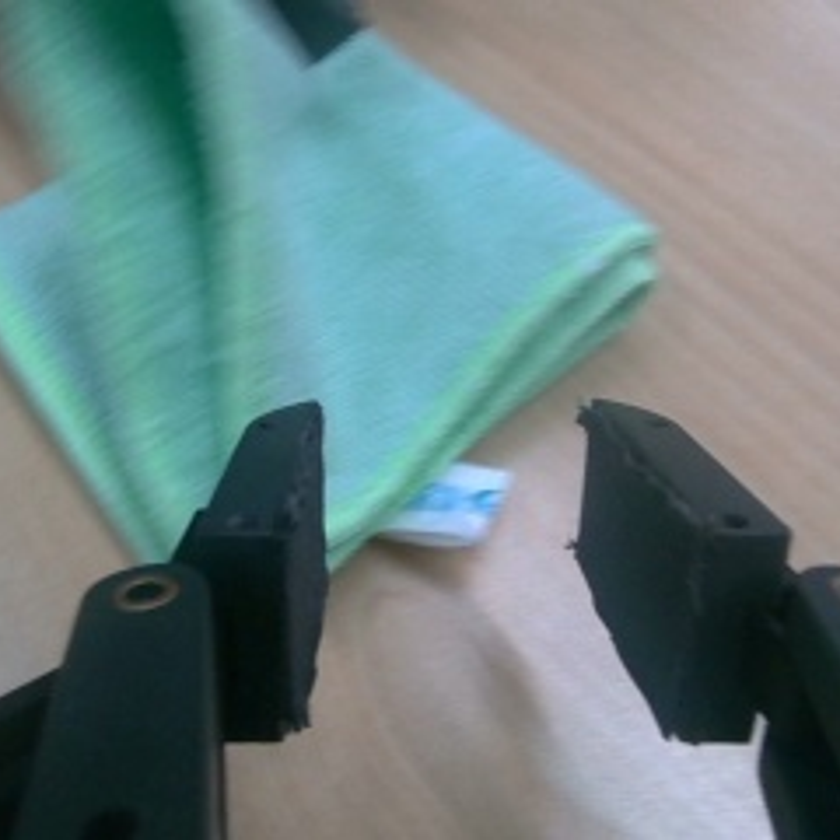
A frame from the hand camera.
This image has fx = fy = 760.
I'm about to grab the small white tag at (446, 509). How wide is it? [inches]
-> 0.6 in.
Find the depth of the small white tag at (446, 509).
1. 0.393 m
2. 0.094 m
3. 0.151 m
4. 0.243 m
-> 3
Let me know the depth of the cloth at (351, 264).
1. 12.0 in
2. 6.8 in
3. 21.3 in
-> 2
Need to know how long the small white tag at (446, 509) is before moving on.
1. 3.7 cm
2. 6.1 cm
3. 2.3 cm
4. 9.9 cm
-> 3
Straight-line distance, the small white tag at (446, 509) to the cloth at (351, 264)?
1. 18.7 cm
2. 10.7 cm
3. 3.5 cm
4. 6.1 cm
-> 4
